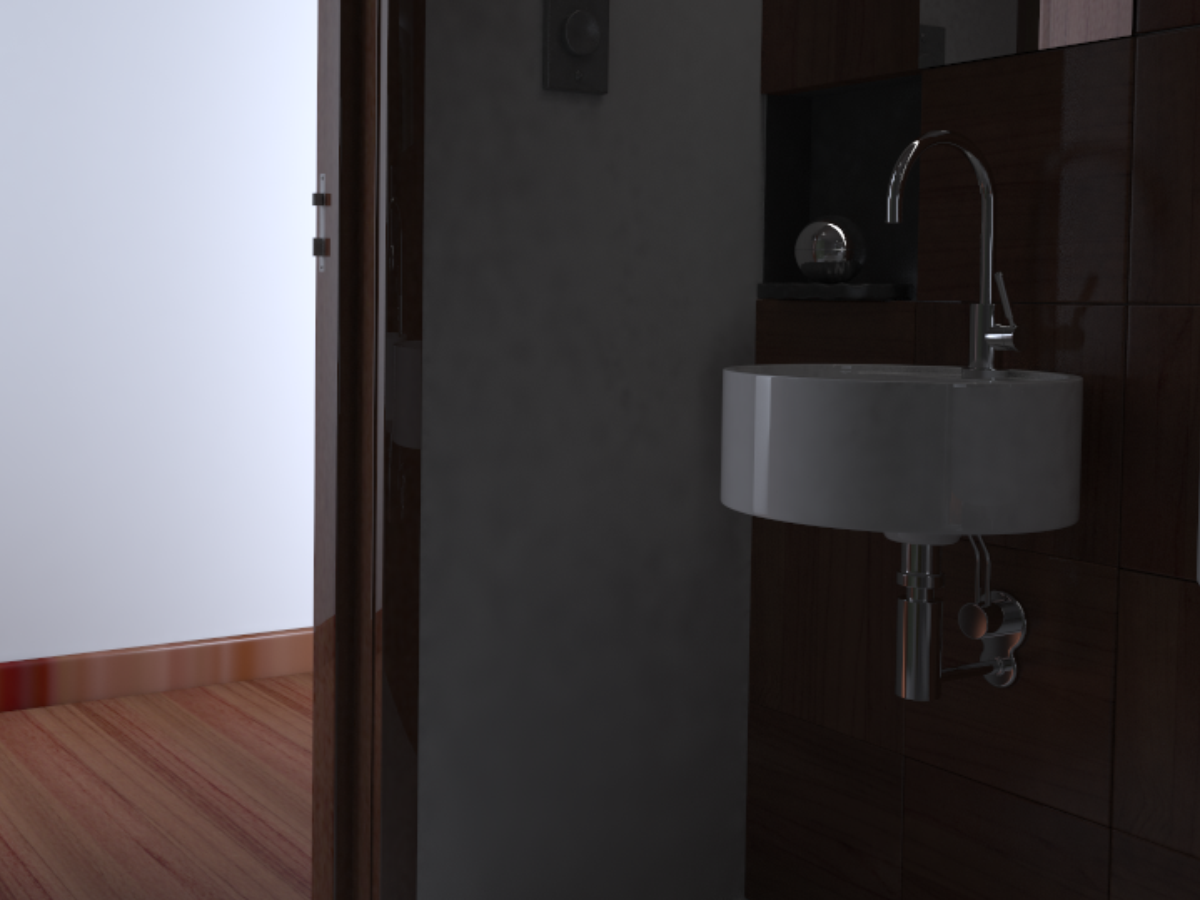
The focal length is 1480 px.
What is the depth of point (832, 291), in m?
2.167
